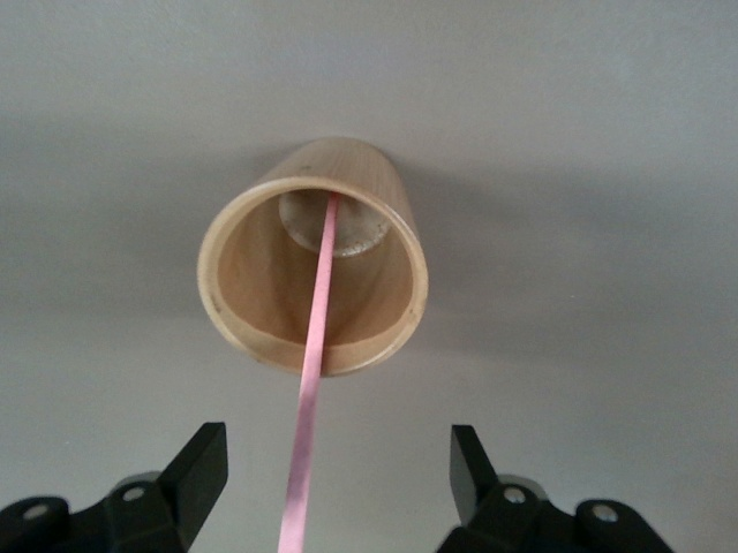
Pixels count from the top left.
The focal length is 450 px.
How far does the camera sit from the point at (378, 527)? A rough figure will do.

Maybe 39 cm.

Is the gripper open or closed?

The gripper is open, with its two black fingers apart.

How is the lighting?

The lighting is dim and soft, with faint shadows on the grey surface.

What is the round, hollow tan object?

A wooden-looking cup

